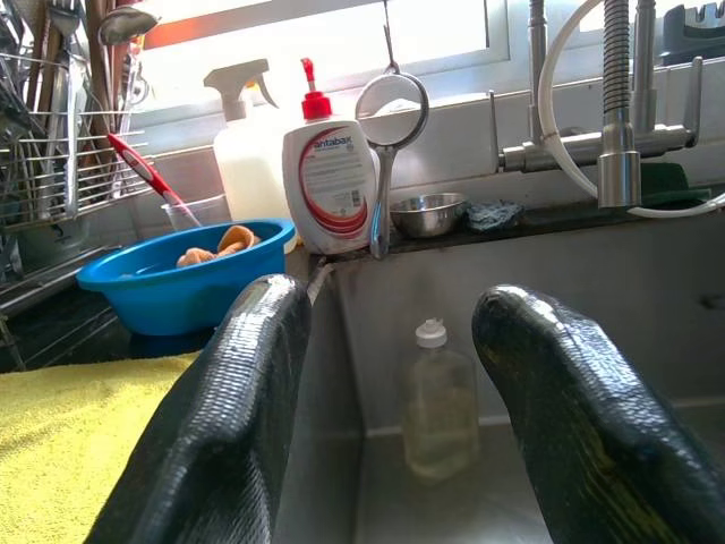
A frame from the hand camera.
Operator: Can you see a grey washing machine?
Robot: no
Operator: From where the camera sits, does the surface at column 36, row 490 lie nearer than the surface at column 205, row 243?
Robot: yes
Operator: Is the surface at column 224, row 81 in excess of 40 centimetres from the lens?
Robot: yes
